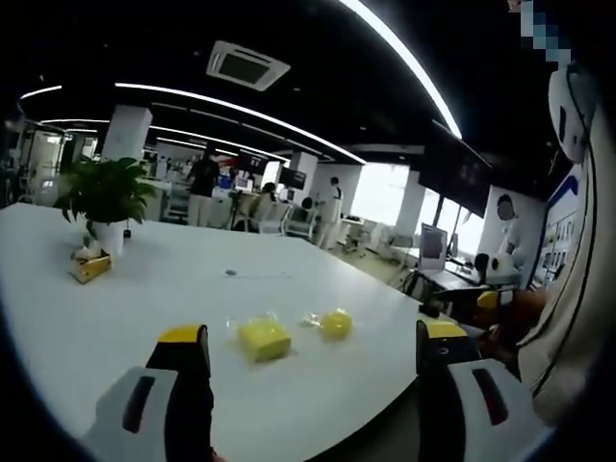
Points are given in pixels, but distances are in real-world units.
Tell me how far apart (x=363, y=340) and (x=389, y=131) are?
4421 mm

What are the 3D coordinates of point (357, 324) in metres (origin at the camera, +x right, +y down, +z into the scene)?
(0.131, 0.273, 0.538)

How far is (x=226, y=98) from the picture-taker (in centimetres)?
323.9

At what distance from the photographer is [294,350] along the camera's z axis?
1.243ft

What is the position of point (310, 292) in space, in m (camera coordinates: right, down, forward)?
(-0.007, 0.214, 0.691)

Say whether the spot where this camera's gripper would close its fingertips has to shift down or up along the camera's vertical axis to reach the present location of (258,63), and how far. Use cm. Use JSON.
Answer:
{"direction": "up", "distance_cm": 200.2}

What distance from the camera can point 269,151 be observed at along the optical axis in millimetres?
6688

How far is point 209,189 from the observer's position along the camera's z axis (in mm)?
2705

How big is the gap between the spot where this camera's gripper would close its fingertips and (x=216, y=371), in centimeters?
28.6

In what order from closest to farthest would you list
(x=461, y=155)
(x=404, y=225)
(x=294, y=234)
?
(x=461, y=155) → (x=294, y=234) → (x=404, y=225)

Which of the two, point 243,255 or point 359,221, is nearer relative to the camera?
point 243,255

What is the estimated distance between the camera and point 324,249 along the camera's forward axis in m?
4.308

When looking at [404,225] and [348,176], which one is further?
[348,176]

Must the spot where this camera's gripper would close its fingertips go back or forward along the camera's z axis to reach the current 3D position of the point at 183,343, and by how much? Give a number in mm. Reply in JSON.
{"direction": "back", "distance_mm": 54}

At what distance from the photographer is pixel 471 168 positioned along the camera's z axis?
84.4 cm

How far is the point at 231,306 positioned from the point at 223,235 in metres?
0.680

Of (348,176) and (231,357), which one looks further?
(348,176)

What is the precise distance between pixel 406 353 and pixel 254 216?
281.6cm

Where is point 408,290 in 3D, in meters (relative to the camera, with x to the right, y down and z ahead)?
(0.568, 0.350, 1.073)

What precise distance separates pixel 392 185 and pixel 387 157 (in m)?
0.836

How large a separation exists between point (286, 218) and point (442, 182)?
104.13 inches

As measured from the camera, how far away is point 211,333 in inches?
13.77

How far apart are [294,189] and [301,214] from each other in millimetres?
942

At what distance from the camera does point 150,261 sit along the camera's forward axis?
517 millimetres

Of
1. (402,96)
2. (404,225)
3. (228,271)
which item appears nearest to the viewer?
(228,271)

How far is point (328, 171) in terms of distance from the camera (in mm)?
6840

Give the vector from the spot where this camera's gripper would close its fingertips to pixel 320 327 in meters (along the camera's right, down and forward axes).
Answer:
(0.025, 0.202, 0.365)
